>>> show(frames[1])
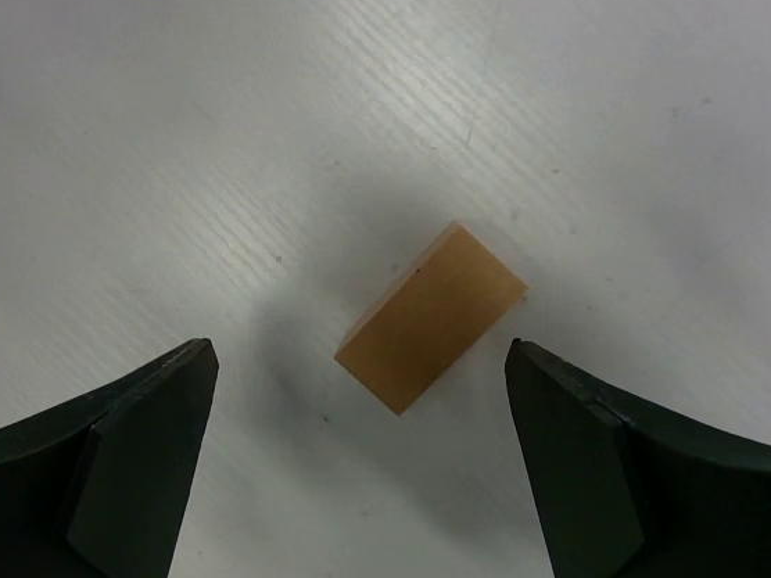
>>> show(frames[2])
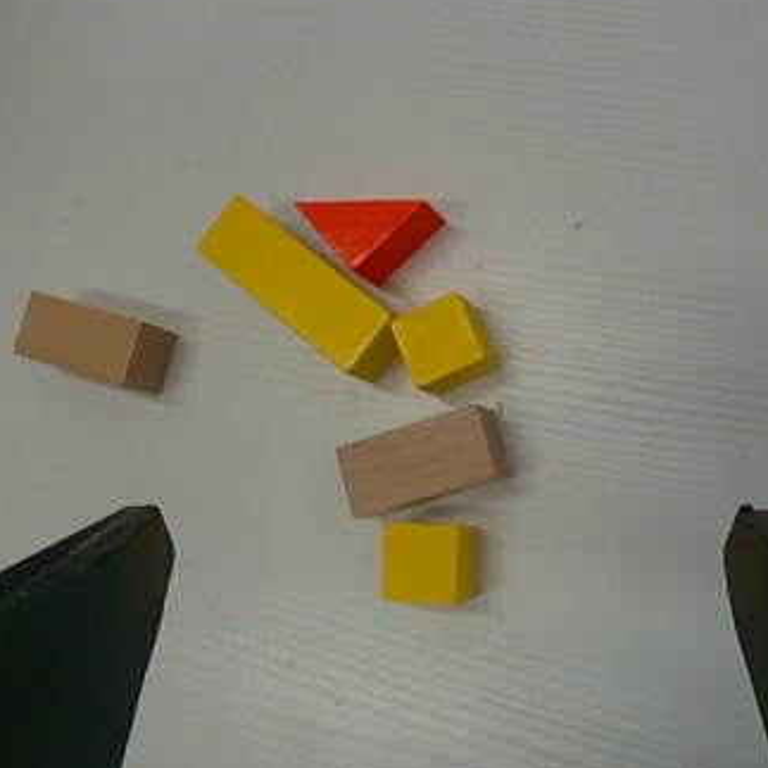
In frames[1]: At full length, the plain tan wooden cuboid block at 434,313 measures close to 52 mm.
